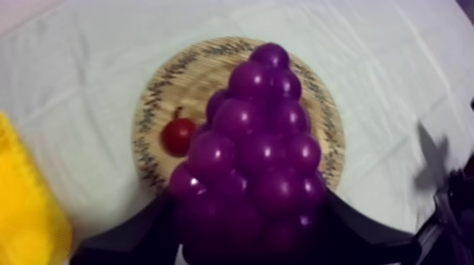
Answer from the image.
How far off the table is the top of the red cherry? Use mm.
46 mm
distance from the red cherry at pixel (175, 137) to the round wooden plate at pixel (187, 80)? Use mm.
109 mm
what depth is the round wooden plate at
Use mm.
413 mm
